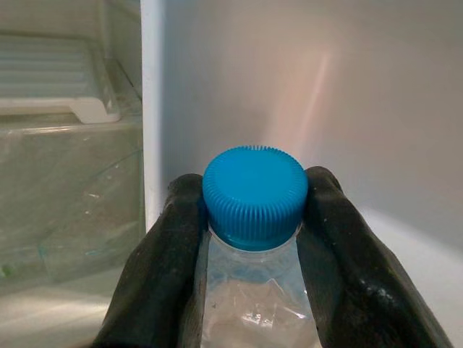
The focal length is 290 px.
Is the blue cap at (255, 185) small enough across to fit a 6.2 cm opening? yes
